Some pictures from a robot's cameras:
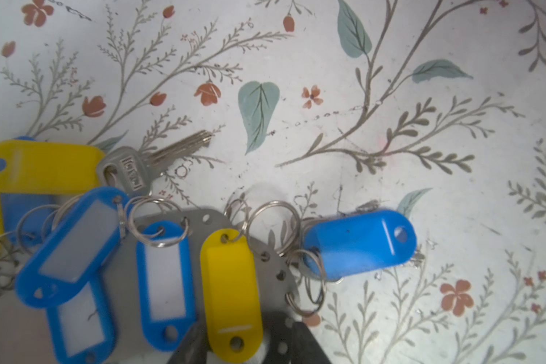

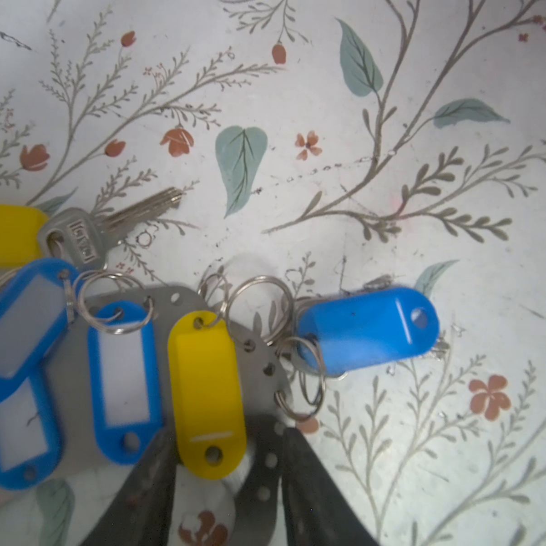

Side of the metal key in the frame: left.
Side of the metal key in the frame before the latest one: left.
